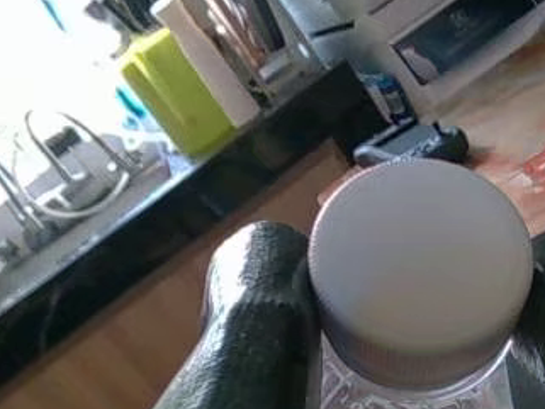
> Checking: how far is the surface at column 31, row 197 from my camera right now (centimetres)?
162.8 centimetres
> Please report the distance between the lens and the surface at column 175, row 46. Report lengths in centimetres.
116.0 centimetres
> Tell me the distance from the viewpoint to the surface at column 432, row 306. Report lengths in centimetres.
8.2 centimetres
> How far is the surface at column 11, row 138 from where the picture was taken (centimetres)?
159.6 centimetres
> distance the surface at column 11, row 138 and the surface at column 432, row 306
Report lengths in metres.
1.630 metres
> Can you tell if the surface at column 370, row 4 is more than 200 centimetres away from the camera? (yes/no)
no
